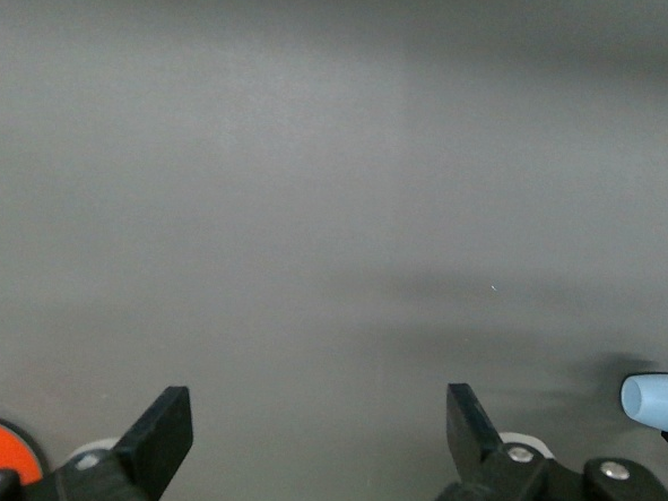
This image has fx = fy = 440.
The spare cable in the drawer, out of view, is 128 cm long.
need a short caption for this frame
Open gripper over a grey surface
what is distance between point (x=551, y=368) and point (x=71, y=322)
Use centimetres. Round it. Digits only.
65
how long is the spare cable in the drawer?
The spare cable is 128 cm long.
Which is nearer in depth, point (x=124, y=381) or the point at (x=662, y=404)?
point at (x=662, y=404)
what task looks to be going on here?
No clear task is visible, as the gripper is open with nothing between its fingers.
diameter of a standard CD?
120 mm
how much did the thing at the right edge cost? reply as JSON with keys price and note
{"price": null, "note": "can't tell the price from a photo"}
